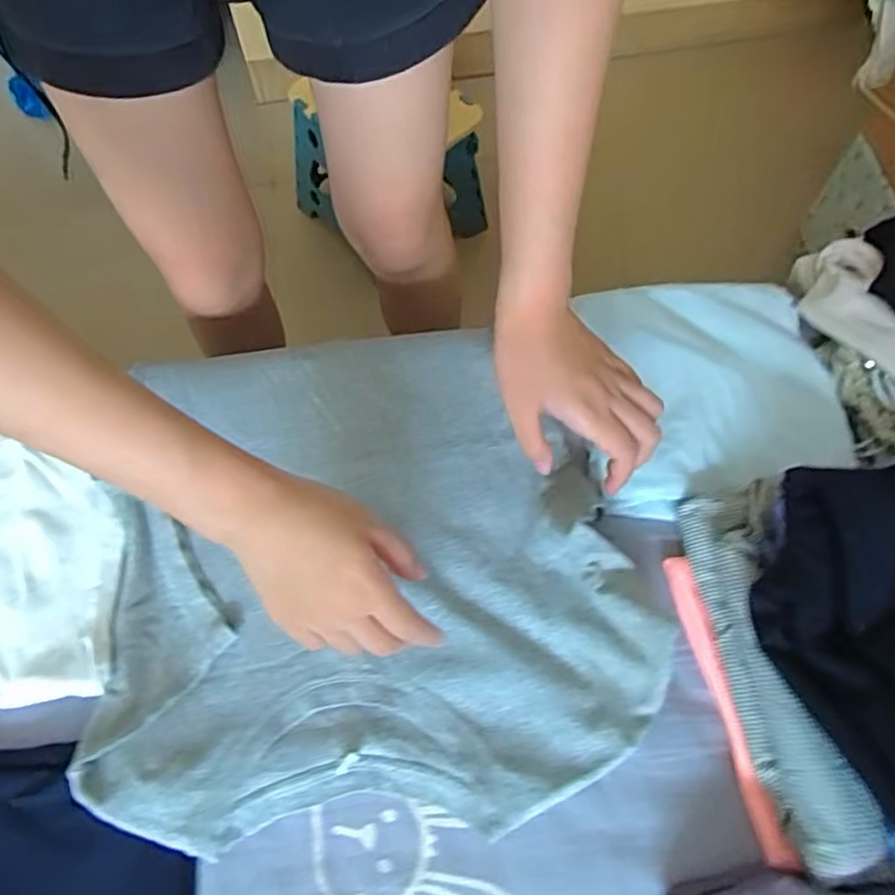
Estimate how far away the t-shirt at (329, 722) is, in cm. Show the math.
Edge pixels: (112, 624), (675, 628)
Real span ≈ 39.4 cm
Span in pixels = sqrt((675 - 112)^2 + (628 - 624)^2) = 563 px
Focal length ≈ 640 px
Distance = focal length * real span / span in pixels = 640 * 39.4 / 563 = 44.8 cm
